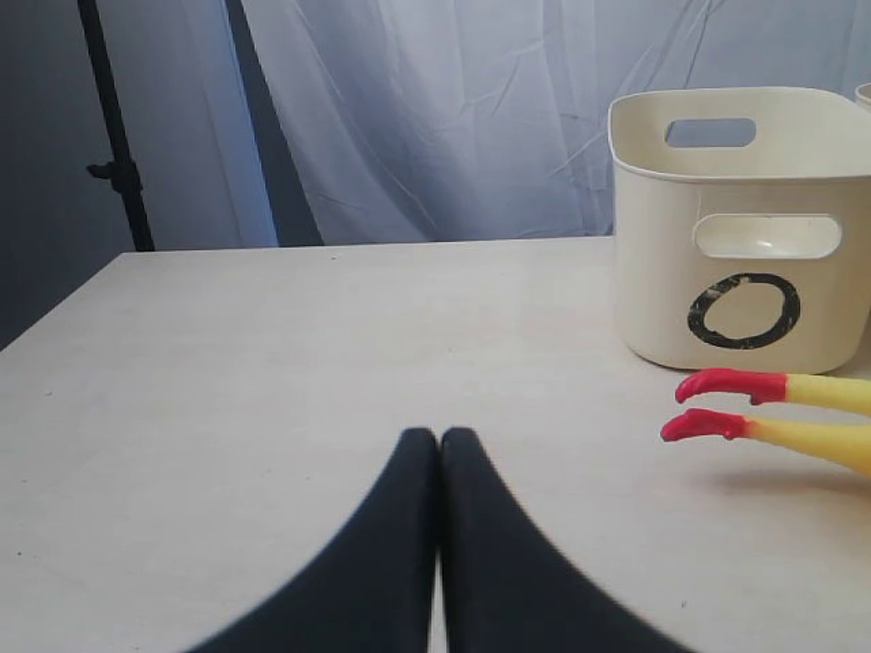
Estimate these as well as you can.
Q: How far does the hand need to go straight ahead to be even with the rubber chicken? Use centimetres. Round it.
A: ~20 cm.
Q: Operator check: the rubber chicken left or right of TCP?
A: Right.
